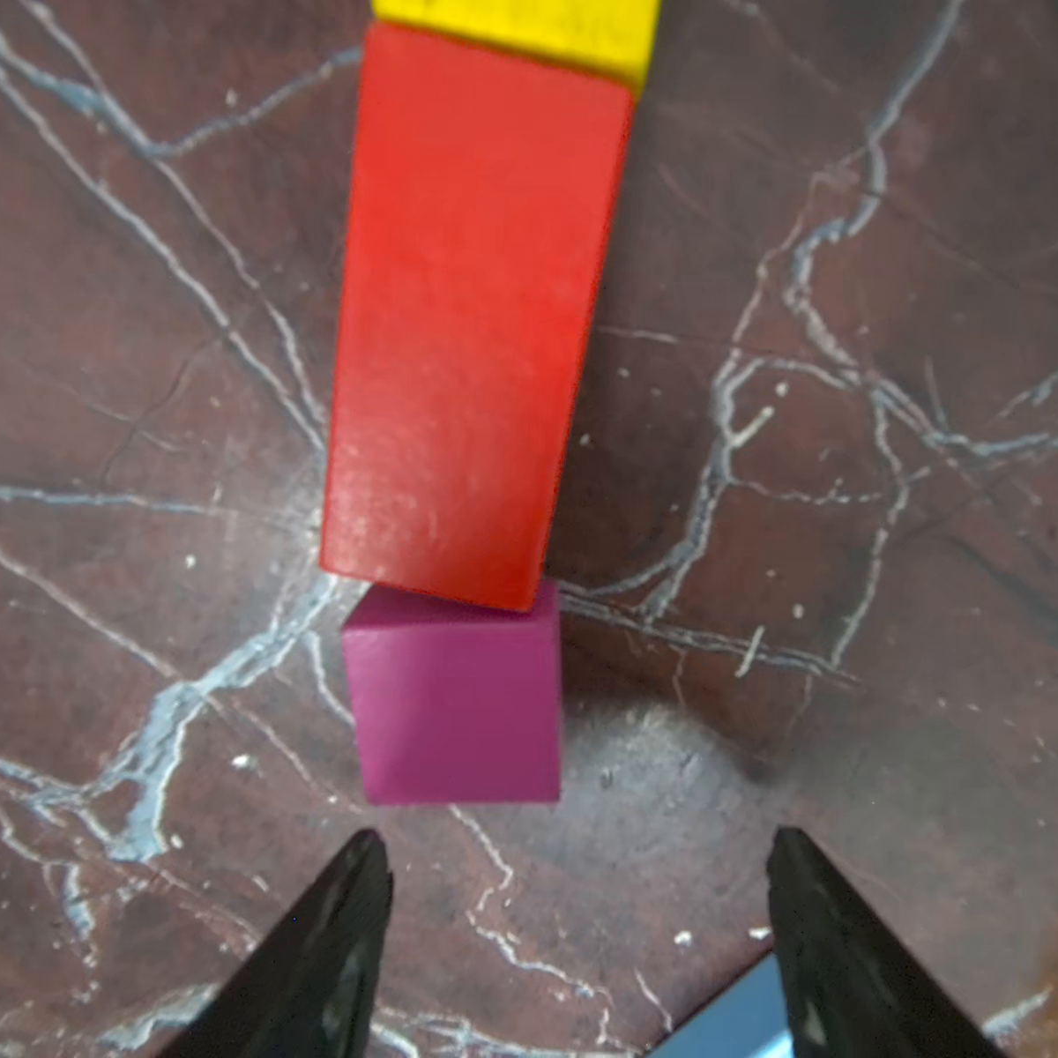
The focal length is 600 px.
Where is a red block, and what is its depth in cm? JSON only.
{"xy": [492, 137], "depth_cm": 6.5}
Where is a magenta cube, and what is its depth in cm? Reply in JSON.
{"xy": [450, 666], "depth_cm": 8.3}
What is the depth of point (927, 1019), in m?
0.060
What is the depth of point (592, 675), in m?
0.102
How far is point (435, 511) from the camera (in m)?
0.078
